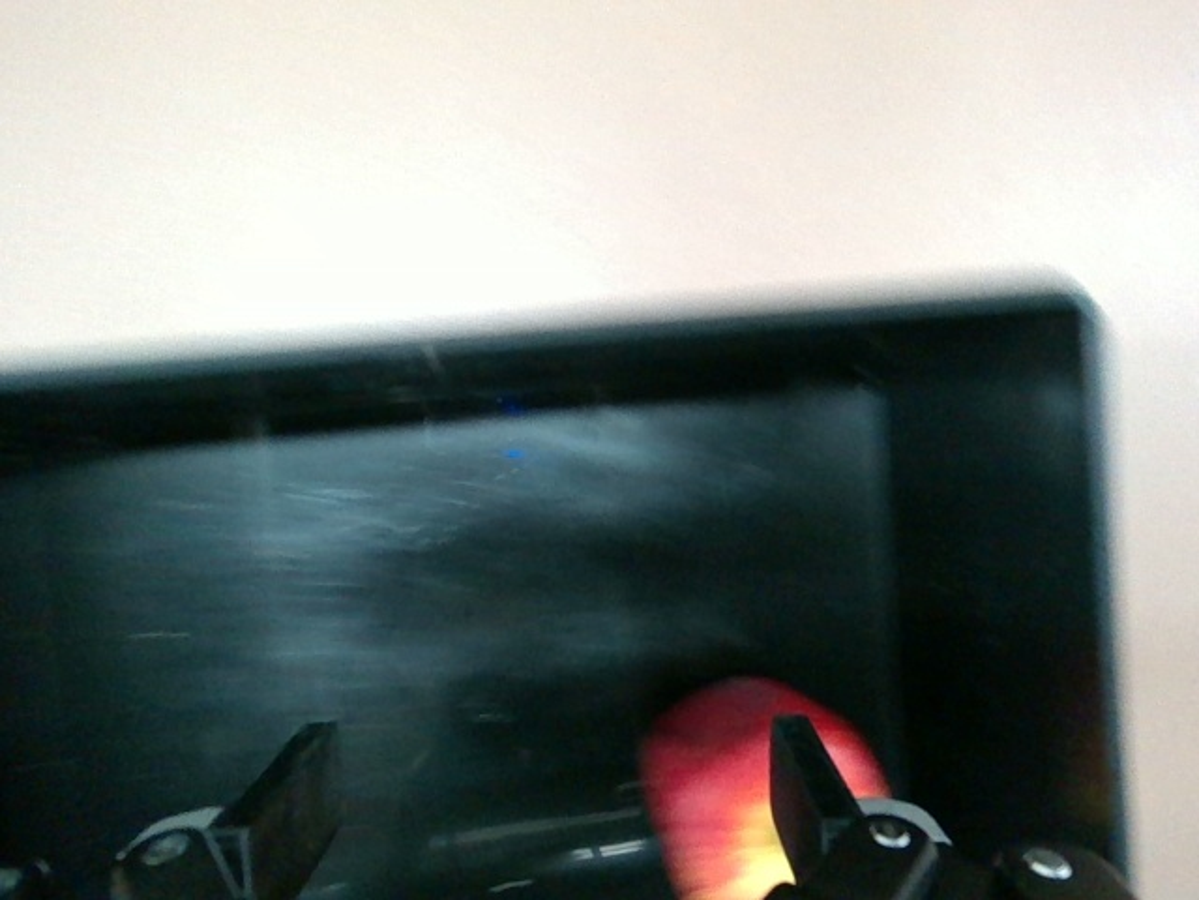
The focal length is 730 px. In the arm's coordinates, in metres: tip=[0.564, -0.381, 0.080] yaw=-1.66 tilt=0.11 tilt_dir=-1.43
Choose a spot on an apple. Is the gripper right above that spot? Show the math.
Apple: pixel (705, 750)
Going straight down, the gripper lands at: (547, 619)
Error right in the image ≈ 0.046 m
Error up in the image ≈ -0.031 m
Image right, in the arm's axes = (cos(yaw), sin(yaw)) = (cos(-1.66), sin(-1.66)) = (-0.089, -0.996)
Image up, in the arm's axes = (-sin(yaw), cos(yaw)) = (0.996, -0.089)
Move = error right * image right + error up * image up = 0.046 * (-0.089, -0.996) + (-0.031) * (0.996, -0.089) = (-0.035, -0.043) m
New position = tip + move = (0.564, -0.381) + (-0.035, -0.043) = (0.529, -0.424) m
Distance to move = sqrt((-0.035)^2 + (-0.043)^2) = 0.055 m
Lined up (within 0.02 m)? 0.055 >= 0.02, so no
